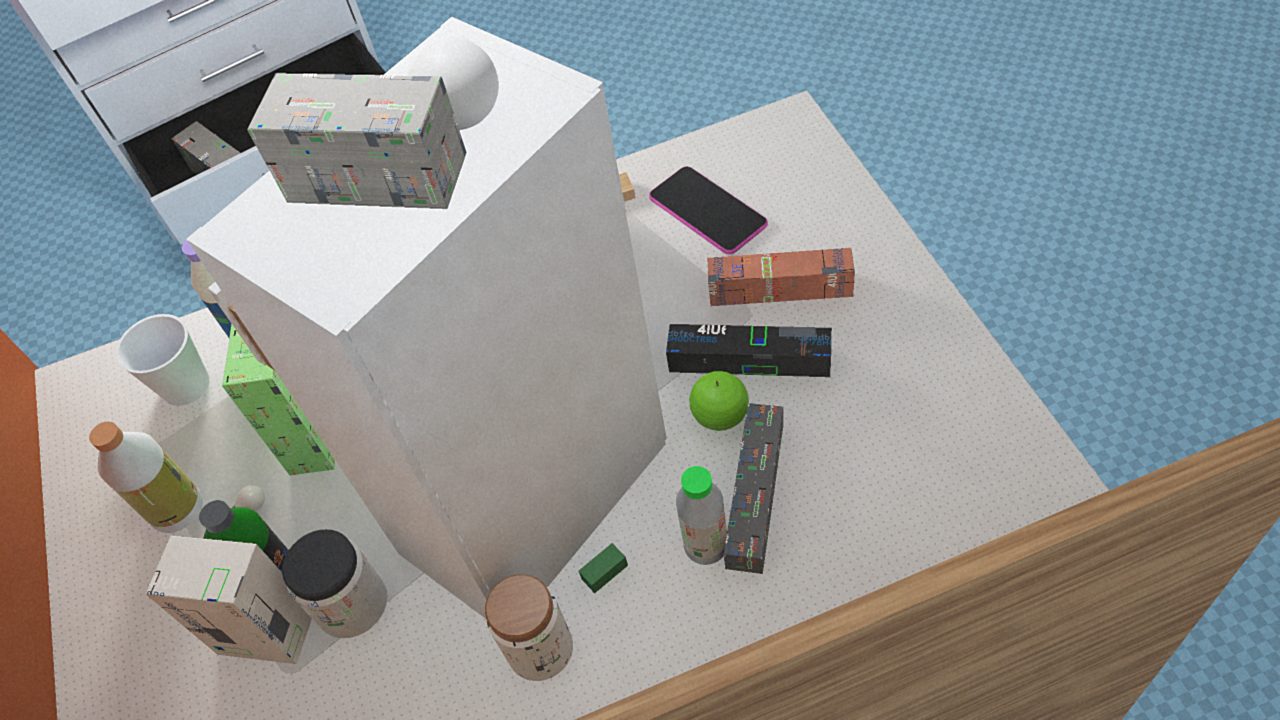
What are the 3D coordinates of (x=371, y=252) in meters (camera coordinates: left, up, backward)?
(0.186, 0.075, -0.763)

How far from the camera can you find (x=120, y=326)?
8.295ft

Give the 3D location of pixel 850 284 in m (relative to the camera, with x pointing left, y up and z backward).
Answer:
(-0.254, 0.091, -1.328)

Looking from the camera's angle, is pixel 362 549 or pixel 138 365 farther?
pixel 138 365

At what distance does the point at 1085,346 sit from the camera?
86.68 inches

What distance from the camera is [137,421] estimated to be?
136.4 cm

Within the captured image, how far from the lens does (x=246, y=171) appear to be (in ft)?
7.822

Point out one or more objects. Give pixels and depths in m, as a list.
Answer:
- cup [156, 350]: 1.368 m
- bottle [146, 477]: 1.181 m

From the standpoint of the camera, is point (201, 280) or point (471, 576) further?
point (201, 280)

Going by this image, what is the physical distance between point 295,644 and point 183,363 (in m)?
0.385

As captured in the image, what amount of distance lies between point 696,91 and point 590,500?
1.815m

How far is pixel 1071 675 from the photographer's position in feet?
3.555

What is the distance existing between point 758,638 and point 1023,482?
0.334 metres

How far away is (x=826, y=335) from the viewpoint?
1268 mm

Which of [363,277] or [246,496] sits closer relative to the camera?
[363,277]

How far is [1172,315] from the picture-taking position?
2.221 m

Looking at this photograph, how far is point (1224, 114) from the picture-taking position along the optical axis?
99.16 inches

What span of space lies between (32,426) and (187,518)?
10.72 inches
